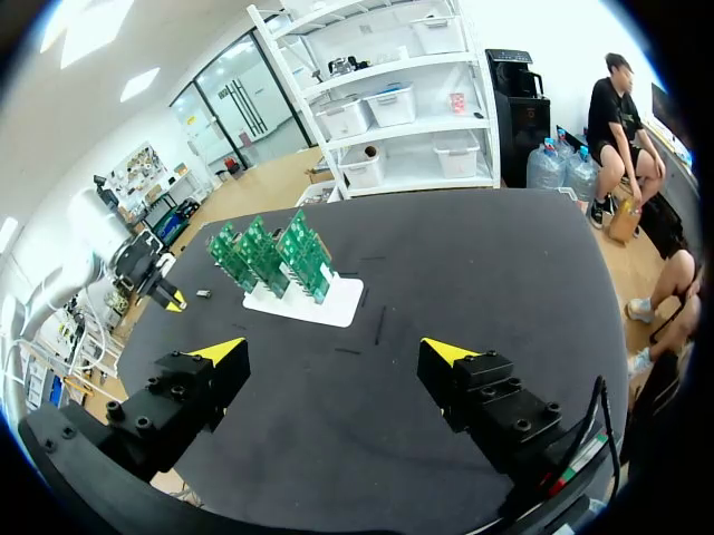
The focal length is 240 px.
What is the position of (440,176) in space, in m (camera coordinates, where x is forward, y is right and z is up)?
(1.417, 0.666, 0.557)

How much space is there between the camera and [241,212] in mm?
2614

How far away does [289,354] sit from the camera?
1.035ft

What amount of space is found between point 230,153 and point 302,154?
1683 mm

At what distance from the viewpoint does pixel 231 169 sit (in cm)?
382.8

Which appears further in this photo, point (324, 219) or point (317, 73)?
point (317, 73)

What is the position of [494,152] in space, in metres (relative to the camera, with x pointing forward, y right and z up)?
(1.102, 0.938, 0.655)

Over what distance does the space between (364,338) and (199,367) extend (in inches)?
9.98

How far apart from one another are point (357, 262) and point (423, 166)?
4.787 feet

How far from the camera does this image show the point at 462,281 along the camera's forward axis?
0.292m

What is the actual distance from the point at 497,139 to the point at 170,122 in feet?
16.491

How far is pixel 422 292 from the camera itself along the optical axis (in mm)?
308

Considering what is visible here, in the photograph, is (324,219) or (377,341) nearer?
(377,341)

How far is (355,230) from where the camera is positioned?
1.478 feet

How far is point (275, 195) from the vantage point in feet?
8.380

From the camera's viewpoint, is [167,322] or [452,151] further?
[452,151]

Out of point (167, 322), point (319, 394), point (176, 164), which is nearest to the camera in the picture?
point (319, 394)

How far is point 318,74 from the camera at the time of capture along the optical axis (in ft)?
3.922

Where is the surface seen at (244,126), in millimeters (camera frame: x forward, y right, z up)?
(3326, -1643, 2277)

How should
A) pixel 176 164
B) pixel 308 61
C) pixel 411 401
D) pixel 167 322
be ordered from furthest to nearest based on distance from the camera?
pixel 176 164
pixel 308 61
pixel 167 322
pixel 411 401

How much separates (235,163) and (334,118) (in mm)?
3320

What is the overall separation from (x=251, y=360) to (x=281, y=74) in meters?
3.629

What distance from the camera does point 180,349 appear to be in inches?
15.94
